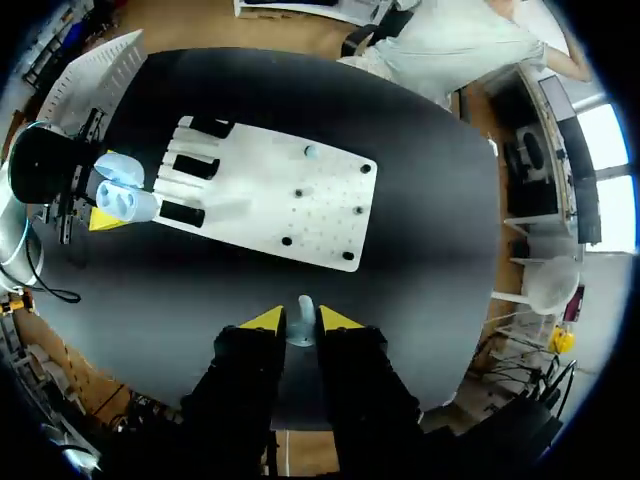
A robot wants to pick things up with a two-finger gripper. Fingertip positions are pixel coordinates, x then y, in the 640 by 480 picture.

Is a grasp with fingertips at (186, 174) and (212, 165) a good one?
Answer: No

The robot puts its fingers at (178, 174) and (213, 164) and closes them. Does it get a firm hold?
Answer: No

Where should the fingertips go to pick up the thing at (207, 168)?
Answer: [[195, 186], [205, 154]]

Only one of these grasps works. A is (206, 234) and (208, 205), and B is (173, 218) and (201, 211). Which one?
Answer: A

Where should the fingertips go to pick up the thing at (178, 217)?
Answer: [[183, 231], [191, 198]]

